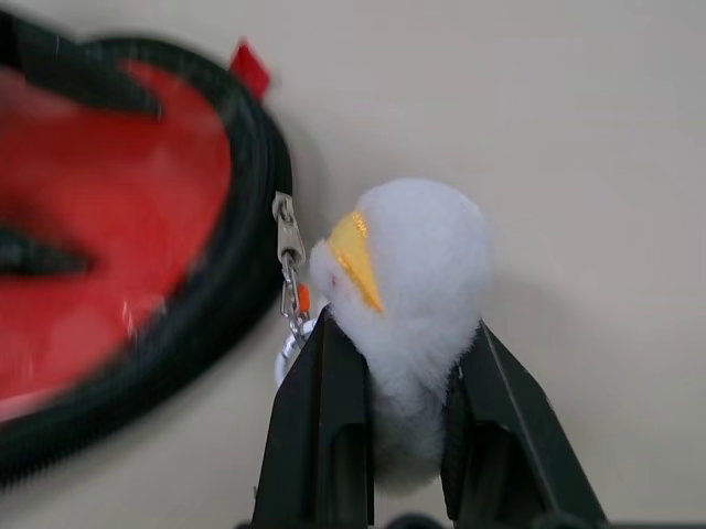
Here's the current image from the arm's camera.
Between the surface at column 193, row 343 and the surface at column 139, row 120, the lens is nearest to the surface at column 193, row 343.
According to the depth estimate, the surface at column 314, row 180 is 18.1 cm from the camera.
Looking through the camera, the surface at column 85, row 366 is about 13.4 cm away.
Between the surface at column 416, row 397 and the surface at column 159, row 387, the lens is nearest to the surface at column 416, row 397.
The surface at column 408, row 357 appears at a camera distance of 6.7 cm.
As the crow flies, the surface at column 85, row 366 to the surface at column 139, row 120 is 10.4 cm.
